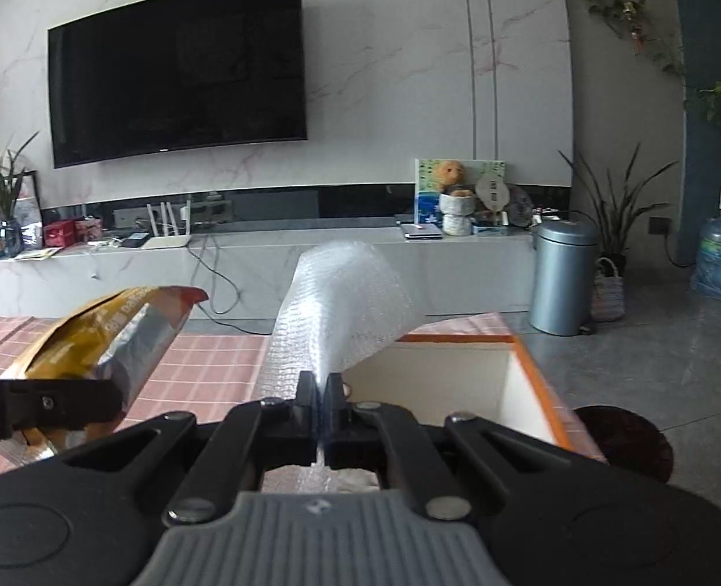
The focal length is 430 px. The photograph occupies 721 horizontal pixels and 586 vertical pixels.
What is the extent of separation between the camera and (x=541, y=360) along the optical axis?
1.405 m

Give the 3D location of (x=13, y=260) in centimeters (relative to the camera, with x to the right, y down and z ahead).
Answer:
(-161.8, -14.0, 156.6)

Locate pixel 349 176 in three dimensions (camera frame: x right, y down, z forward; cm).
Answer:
(-4.3, -48.7, 178.3)

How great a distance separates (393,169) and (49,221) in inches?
67.73

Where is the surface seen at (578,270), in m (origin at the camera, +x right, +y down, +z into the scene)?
(0.794, -0.075, 1.445)

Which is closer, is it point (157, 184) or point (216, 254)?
point (216, 254)

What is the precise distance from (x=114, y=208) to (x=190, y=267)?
22.94 inches

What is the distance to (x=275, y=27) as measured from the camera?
4.765 ft

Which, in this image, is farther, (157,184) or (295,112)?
(157,184)

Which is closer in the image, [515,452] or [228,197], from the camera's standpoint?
[515,452]

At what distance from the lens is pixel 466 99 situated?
167.7 cm

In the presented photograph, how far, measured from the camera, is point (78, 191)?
1744 mm

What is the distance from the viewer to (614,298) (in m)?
1.588

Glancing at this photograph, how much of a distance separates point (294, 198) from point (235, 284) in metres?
0.450

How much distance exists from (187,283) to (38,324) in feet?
3.113

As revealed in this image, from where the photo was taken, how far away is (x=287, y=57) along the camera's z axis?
1.501 metres

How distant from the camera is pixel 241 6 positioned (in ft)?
4.630

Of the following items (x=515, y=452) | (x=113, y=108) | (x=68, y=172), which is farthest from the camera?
(x=68, y=172)

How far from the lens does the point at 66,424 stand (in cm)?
12.9

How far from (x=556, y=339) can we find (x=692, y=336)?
2.193 feet

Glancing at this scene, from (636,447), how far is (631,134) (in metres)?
1.715

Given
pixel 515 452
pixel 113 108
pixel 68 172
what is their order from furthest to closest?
1. pixel 68 172
2. pixel 113 108
3. pixel 515 452

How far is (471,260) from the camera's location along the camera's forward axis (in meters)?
1.660
